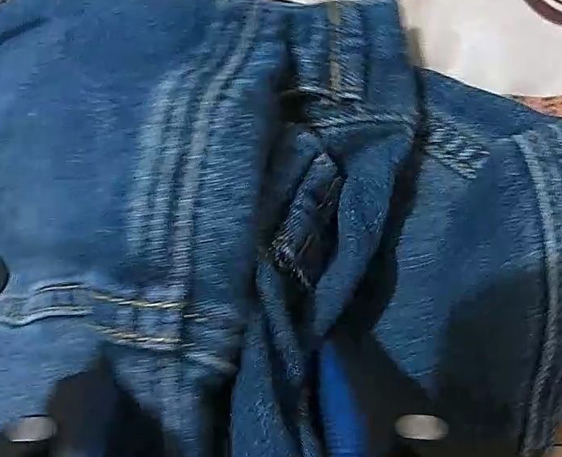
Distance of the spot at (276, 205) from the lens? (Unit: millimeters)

117 mm

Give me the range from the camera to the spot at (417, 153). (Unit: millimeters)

129 mm

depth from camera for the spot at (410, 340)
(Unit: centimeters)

11.7 cm

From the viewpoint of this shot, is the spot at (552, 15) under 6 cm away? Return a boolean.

false

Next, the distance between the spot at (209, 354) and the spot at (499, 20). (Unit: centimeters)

12.9 cm

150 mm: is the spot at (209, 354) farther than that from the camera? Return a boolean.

false

